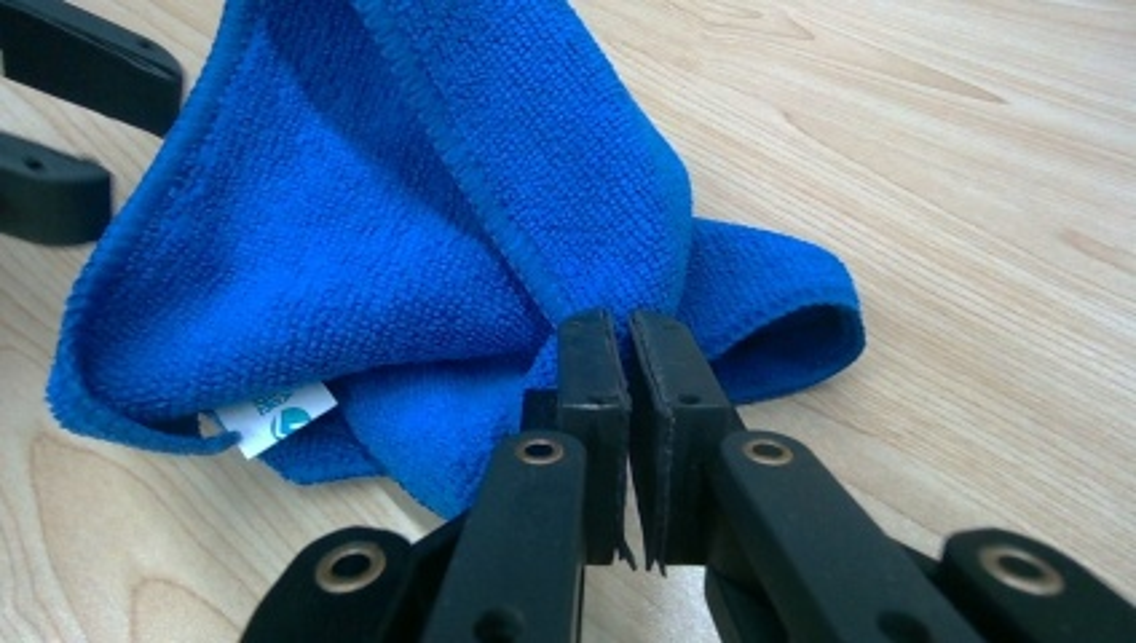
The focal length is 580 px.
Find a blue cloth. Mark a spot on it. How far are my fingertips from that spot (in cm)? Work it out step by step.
Where the fingertips would meet: at (612, 355), depth ≈ 11.2 cm
Blue cloth: at (411, 194), depth ≈ 11.5 cm
Ahead = object depth - fingertip depth = 11.5 - 11.2 = 0.3 cm
Right of the fingertips ≈ -4.0 cm
Down from the fingertips ≈ -3.2 cm
Distance = √(ahead² + right² + down²) = √(0.3² + (-4.0)² + (-3.2)²) = 5.1 cm
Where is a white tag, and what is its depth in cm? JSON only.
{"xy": [266, 419], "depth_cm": 10.7}
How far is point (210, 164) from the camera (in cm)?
11.3
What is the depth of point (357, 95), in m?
0.12
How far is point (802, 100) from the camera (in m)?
0.21
